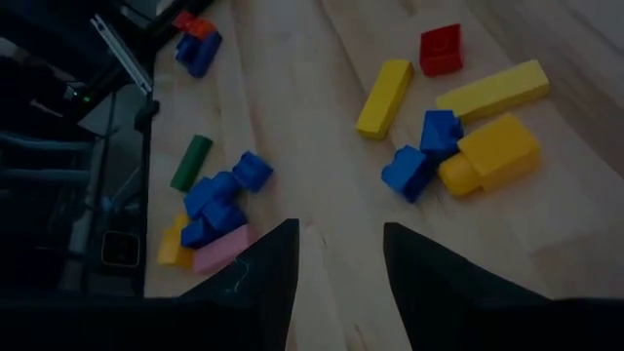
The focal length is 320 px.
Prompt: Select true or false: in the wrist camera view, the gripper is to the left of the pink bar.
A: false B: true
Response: A

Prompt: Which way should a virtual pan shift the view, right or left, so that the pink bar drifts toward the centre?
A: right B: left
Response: B

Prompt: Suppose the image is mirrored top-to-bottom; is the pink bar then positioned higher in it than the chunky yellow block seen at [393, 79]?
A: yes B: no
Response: A

